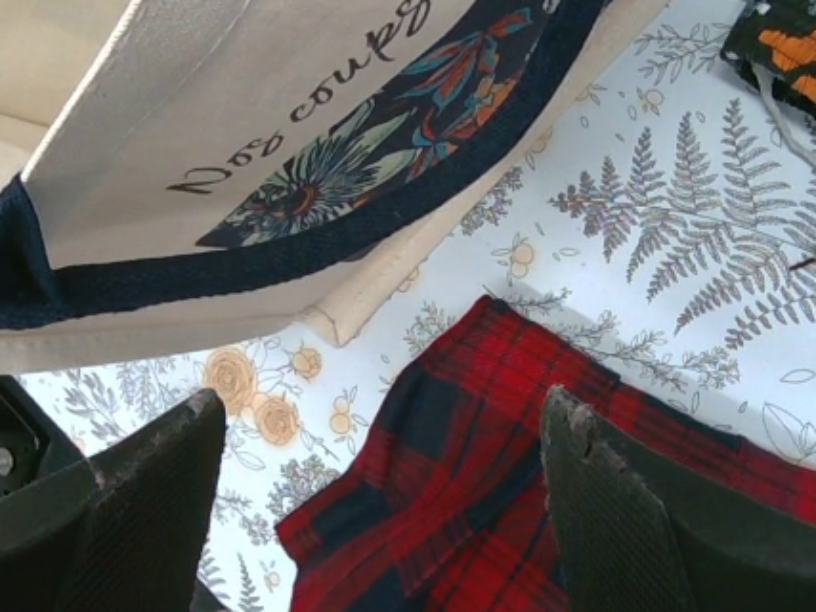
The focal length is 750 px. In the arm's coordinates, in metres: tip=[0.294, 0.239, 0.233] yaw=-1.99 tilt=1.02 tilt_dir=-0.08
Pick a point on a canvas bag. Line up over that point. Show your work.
Canvas bag: at (35, 16)
Spot straight below the gripper: (597, 375)
Error right in the picture ~ -0.185 m
Error up in the picture ~ 0.142 m
Picture right, in the arm's axes = (cos(yaw), sin(yaw)) = (cos(-1.99), sin(-1.99)) = (-0.407, -0.913)
Picture up, in the arm's axes = (-sin(yaw), cos(yaw)) = (0.913, -0.407)
Move = error right * picture right + error up * picture up = -0.185 * (-0.407, -0.913) + 0.142 * (0.913, -0.407) = (0.205, 0.111) m
Goal = tip + move = (0.294, 0.239) + (0.205, 0.111) = (0.499, 0.350) m
Distance to move = sqrt(0.205**2 + 0.111**2) = 0.233 m
Already lined up (within 0.02 m)? 0.233 >= 0.02, so no
